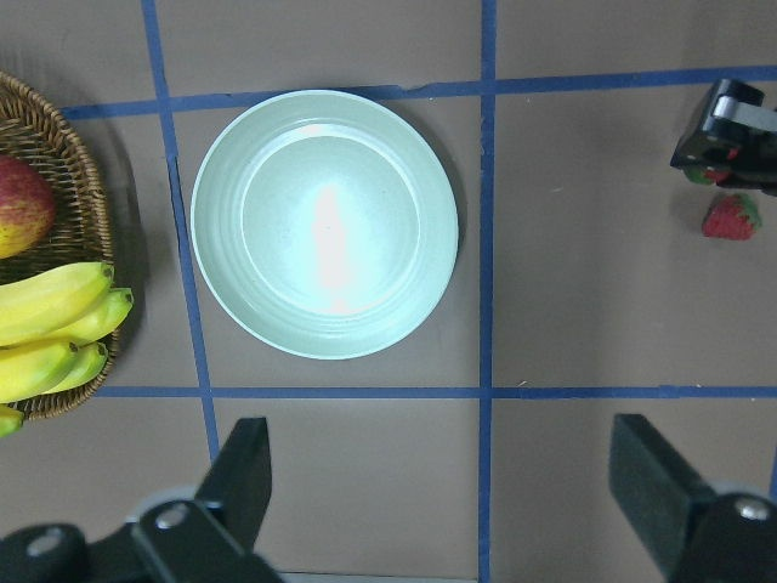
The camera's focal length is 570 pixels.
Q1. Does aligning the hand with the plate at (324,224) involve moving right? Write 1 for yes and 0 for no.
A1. 0

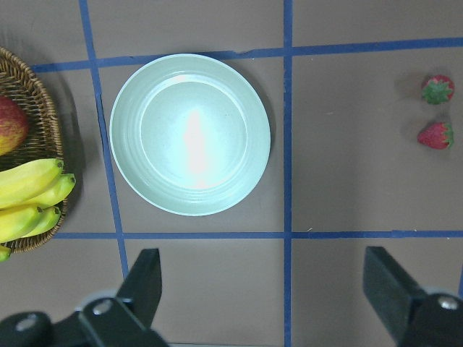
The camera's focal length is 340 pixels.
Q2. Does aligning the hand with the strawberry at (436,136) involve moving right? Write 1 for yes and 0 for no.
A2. 1

